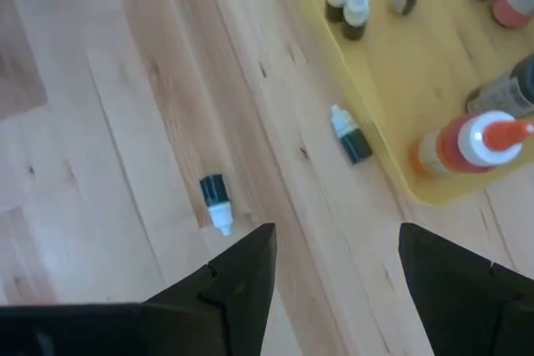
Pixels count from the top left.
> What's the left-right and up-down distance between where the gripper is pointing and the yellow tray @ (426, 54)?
85 millimeters right and 60 millimeters up
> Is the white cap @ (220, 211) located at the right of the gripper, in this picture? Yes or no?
No
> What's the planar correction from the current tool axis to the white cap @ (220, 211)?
78 millimeters left and 54 millimeters down
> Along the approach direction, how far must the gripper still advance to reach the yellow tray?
182 millimeters
